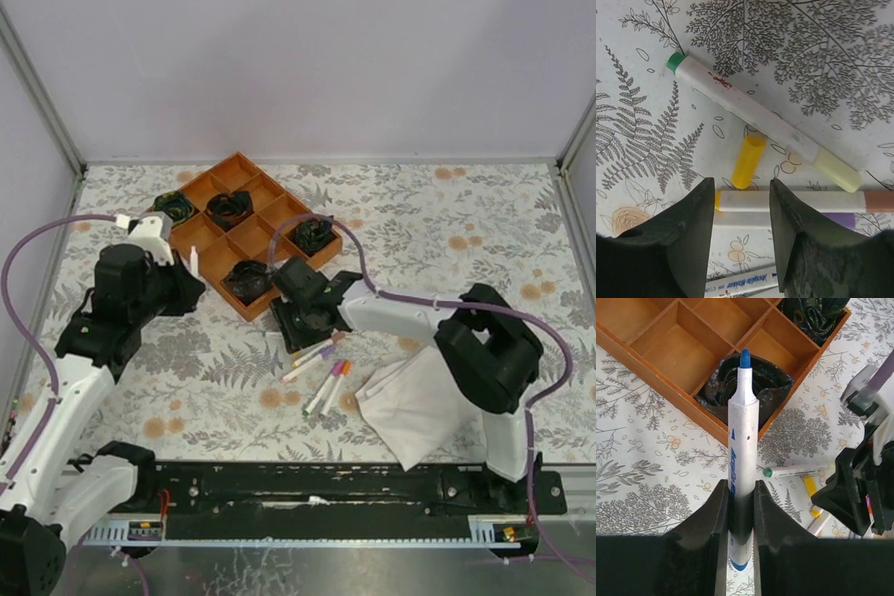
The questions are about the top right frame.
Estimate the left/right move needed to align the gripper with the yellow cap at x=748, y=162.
0.004 m right
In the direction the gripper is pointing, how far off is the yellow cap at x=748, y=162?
0.013 m
